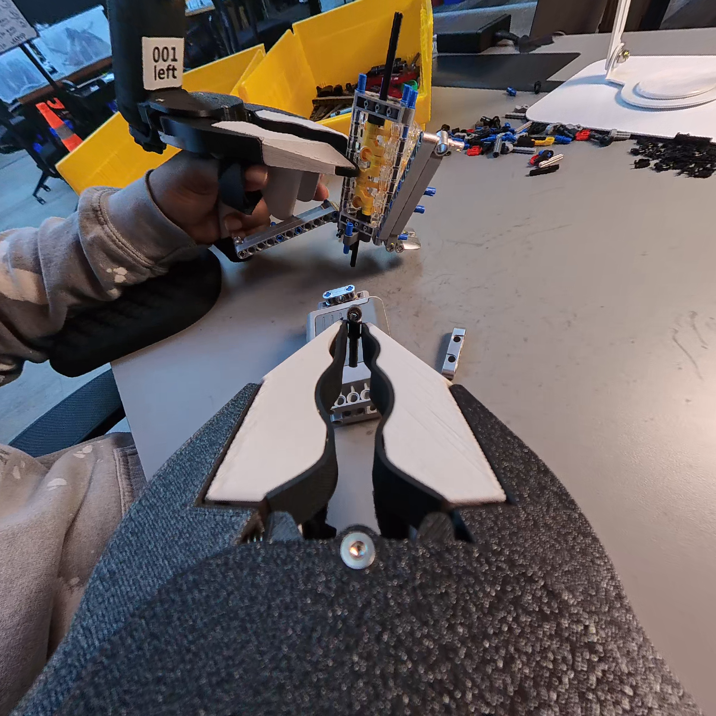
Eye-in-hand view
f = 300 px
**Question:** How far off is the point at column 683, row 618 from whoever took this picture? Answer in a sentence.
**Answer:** The point at column 683, row 618 has a depth from the camera of 11.5 cm.

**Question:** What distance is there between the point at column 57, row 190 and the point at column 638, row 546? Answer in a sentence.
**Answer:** The straight-line distance between the point at column 57, row 190 and the point at column 638, row 546 is 446.5 cm.

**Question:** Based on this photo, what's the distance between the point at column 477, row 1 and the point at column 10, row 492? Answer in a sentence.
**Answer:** The straight-line distance between the point at column 477, row 1 and the point at column 10, row 492 is 542.8 cm.

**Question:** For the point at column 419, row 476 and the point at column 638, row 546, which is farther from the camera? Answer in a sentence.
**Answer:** Of the point at column 419, row 476 and the point at column 638, row 546, the one farther from the camera is the point at column 638, row 546.

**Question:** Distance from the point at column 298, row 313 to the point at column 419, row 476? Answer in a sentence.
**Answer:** The direct distance between the point at column 419, row 476 and the point at column 298, row 313 works out to 21.5 cm.

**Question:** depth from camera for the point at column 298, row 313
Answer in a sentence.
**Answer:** The range from the camera to the point at column 298, row 313 is 26.2 cm.

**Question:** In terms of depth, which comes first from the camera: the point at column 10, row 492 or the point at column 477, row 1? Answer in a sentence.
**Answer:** The point at column 10, row 492 and the point at column 477, row 1 differ in depth, and the closer of them is the point at column 10, row 492.

